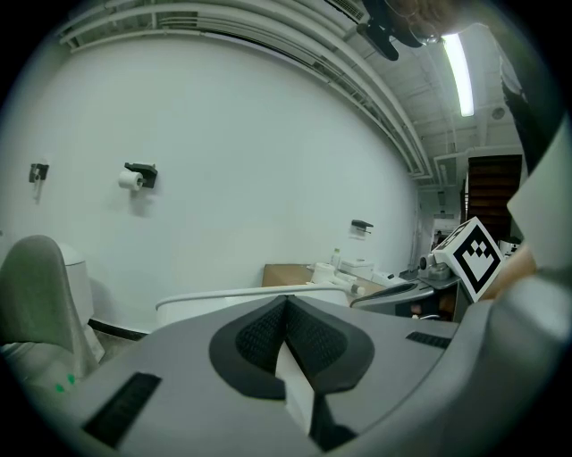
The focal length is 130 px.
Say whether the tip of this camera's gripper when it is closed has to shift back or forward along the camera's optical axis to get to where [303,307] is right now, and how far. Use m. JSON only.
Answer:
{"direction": "back", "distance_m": 0.024}

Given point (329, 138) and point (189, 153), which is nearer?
point (189, 153)

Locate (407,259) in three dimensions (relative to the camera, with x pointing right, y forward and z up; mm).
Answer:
(2722, 2355, -673)

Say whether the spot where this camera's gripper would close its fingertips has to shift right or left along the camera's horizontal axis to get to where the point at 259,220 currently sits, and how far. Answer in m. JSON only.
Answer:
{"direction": "left", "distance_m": 0.161}

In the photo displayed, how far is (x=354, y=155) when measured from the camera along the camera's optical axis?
1260 mm

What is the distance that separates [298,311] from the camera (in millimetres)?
90

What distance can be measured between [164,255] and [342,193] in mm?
1426

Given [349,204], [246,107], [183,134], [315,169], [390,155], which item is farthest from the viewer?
[390,155]

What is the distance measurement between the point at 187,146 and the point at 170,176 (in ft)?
0.649

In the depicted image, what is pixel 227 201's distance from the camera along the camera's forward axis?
0.753 meters

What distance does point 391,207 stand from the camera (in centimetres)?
172.3

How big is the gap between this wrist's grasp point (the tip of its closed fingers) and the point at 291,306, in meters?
0.015

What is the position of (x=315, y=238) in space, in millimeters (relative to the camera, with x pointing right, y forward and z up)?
(256, 1067, -79)

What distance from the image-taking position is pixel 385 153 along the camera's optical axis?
64.62 inches

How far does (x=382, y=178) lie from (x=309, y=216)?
143.8 centimetres

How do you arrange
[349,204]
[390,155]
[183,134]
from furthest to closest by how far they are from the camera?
1. [390,155]
2. [349,204]
3. [183,134]

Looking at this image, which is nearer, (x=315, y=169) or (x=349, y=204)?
(x=315, y=169)

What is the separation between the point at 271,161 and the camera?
85.5 centimetres

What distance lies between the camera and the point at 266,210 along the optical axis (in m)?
0.867

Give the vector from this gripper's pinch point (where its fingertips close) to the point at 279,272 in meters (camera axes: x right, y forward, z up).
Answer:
(-0.034, 0.631, -0.193)

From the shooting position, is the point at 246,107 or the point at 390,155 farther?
the point at 390,155

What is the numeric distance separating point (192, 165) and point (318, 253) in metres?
1.076

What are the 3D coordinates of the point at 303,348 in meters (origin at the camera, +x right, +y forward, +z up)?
(0.013, 0.075, -0.083)

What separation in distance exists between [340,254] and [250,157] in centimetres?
111.8

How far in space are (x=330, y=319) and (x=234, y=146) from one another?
0.939 metres

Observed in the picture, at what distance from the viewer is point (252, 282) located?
0.848 m

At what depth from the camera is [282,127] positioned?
873 millimetres
